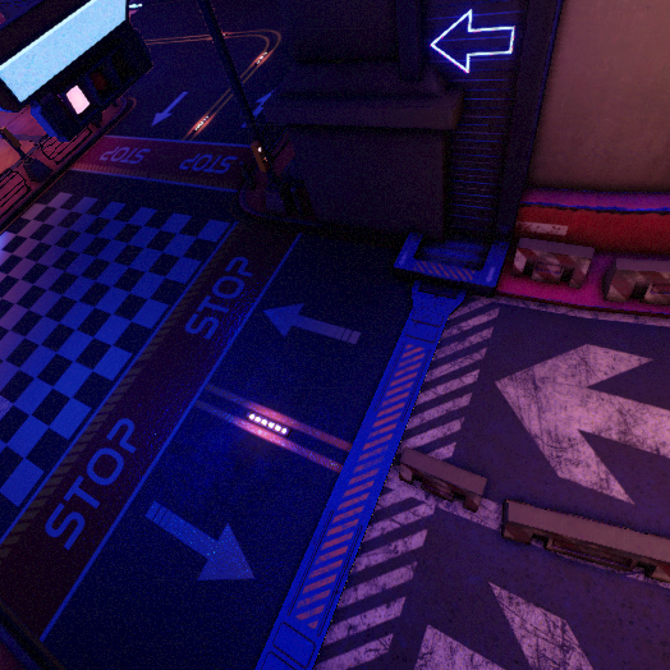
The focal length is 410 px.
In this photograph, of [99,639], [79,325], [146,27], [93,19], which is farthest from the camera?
[146,27]

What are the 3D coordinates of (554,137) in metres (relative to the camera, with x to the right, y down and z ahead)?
(4.53, -4.14, 8.77)

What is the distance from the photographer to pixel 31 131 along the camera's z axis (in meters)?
21.8

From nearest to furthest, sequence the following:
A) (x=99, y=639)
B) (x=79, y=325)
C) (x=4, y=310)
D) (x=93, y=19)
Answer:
(x=93, y=19)
(x=99, y=639)
(x=79, y=325)
(x=4, y=310)

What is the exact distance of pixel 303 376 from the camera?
10068 mm

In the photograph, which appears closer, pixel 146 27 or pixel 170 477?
pixel 170 477

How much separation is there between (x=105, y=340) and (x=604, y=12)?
45.0ft

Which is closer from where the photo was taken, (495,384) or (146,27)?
(495,384)

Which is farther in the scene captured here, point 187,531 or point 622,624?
point 187,531

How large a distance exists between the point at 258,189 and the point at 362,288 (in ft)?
19.7

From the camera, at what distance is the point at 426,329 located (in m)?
10.0

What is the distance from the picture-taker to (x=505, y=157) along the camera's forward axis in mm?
8600

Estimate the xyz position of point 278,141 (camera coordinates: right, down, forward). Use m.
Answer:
(-2.28, -7.57, 15.59)

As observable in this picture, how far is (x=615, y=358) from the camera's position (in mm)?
8861

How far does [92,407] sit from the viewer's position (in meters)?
10.9

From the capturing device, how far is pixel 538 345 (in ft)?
30.6

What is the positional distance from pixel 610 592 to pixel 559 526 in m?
1.35

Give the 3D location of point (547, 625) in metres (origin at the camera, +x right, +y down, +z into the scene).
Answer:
(3.30, 4.56, 6.85)

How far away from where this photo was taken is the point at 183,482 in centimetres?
922

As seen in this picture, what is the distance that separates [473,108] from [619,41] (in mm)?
2353

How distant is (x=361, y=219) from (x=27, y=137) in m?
21.8

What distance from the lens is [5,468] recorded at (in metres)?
10.4

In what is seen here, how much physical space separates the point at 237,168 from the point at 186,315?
6960mm
